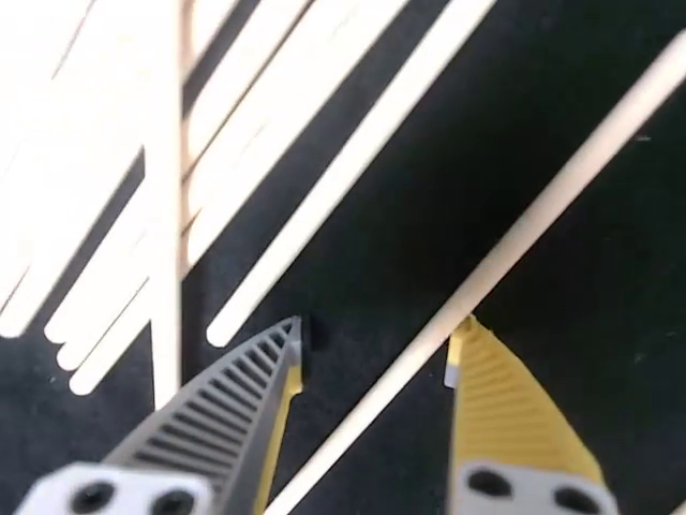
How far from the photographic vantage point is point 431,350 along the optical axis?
0.457 feet

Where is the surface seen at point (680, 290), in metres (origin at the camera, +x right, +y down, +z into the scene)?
(0.090, 0.009, 0.129)

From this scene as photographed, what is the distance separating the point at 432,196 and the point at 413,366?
52 millimetres

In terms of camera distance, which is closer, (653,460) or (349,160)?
(349,160)

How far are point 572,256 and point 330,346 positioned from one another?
70 mm

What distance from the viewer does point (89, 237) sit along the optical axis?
13.5cm

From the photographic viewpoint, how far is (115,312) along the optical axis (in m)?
0.146

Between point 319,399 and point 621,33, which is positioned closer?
point 621,33

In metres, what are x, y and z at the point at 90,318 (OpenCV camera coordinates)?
(-0.076, 0.018, 0.147)

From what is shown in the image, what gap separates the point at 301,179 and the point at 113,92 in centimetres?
4.9

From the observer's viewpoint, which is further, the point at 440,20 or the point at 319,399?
the point at 319,399

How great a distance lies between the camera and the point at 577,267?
0.414 ft

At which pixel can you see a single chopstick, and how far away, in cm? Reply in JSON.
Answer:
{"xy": [536, 220], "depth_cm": 12.1}

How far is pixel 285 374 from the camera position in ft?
0.363

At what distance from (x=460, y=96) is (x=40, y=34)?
9.7cm

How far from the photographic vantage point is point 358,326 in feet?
0.456

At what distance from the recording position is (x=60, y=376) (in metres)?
0.158

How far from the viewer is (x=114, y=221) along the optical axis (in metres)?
0.134
